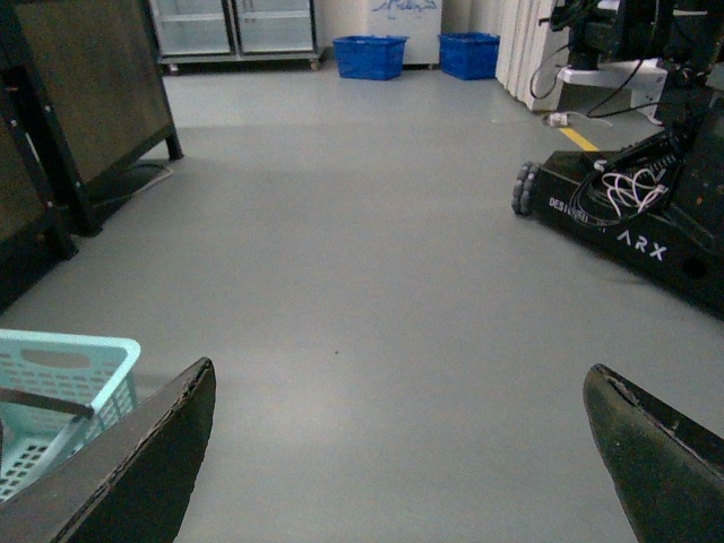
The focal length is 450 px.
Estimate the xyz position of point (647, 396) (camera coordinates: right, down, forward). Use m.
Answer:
(0.054, 0.022, 0.084)

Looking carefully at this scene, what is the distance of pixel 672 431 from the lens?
76mm

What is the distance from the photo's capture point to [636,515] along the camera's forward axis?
3.28 inches

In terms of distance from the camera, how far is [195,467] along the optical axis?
89mm

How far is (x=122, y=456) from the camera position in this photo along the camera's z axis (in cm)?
6.8

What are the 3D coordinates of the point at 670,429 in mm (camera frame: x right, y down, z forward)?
(53, 26, 76)

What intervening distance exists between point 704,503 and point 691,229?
3.393ft

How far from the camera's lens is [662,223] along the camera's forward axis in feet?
3.060

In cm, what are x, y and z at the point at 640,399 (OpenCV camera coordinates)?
(5.3, 2.3, 8.4)

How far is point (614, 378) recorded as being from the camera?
89 millimetres

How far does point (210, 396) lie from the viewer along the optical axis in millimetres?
96

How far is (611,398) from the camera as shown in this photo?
0.089m

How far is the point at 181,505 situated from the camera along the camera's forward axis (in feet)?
0.273
